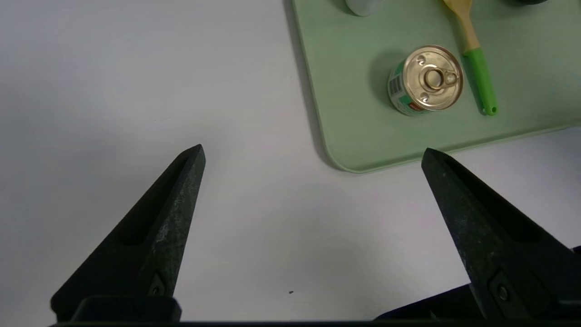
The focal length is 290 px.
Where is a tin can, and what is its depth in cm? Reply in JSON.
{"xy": [426, 80], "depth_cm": 28.1}
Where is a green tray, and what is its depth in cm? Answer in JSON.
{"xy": [376, 139], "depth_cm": 30.4}
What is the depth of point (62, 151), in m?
0.252
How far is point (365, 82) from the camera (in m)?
0.307
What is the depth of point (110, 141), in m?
0.259
